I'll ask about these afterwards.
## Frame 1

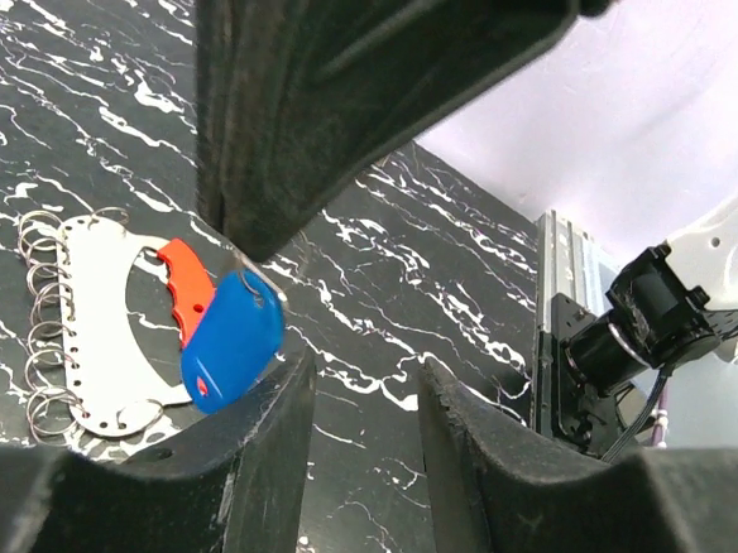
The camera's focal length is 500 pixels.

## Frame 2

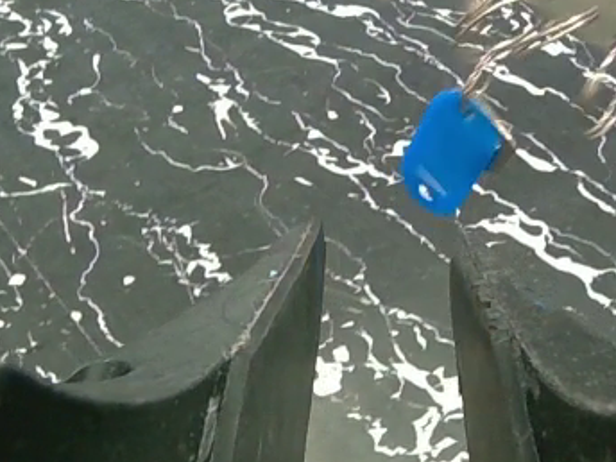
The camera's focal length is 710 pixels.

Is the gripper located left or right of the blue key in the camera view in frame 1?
right
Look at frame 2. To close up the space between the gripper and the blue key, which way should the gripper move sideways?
right
